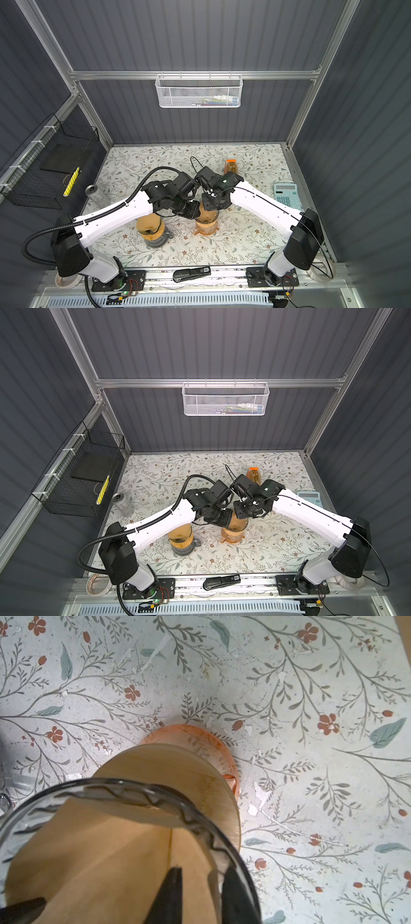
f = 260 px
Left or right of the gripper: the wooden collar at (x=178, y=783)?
left
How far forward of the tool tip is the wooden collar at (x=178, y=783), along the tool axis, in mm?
58
